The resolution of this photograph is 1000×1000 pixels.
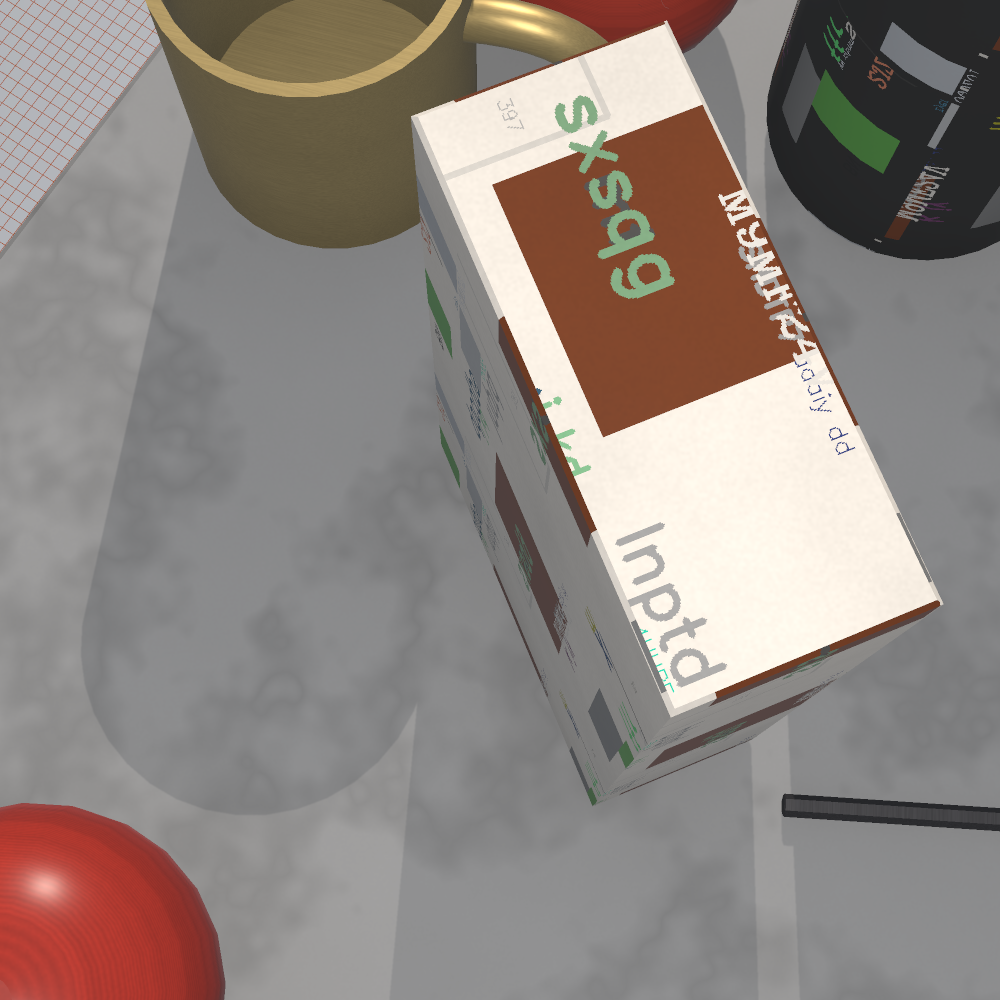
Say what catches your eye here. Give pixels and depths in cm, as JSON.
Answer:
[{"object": "mug", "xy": [339, 129], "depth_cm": 37.1}]

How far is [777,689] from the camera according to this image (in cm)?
26.6

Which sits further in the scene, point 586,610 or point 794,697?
point 794,697

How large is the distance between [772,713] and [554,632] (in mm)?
43

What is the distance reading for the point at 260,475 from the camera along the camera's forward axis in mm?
421

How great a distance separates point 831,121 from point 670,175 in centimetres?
15.3

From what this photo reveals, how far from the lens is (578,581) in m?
0.270

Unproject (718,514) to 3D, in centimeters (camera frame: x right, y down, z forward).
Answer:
(2.9, 0.2, 23.7)

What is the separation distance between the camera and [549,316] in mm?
244

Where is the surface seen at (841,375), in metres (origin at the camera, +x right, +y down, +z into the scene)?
(0.081, -0.030, 0.427)

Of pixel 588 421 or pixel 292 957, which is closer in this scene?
pixel 588 421

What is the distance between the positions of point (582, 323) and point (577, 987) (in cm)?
20.0

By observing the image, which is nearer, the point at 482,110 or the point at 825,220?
the point at 482,110

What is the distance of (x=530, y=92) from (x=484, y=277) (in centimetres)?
2.8

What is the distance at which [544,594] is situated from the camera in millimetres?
326

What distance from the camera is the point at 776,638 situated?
0.767 ft

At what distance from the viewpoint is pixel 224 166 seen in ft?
1.340

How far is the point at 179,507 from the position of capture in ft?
1.374
